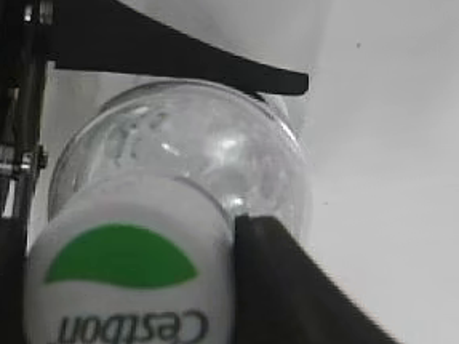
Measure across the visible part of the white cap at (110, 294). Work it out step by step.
True size ≈ 2.8 cm
Endpoints: (26, 294), (232, 294)
Size in pixels = 232 − 26 = 206 px
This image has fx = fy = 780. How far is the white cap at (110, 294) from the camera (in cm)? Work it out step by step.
Distance from the camera = focal length × true size ÷ size in pixels = 780 × 2.8 ÷ 206 = 10.6 cm
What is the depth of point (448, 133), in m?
0.270
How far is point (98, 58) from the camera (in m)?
0.192
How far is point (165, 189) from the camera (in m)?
0.109
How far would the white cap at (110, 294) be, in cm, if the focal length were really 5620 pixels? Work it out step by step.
Distance from the camera = focal length × true size ÷ size in pixels = 5620 × 2.8 ÷ 206 = 76.4 cm
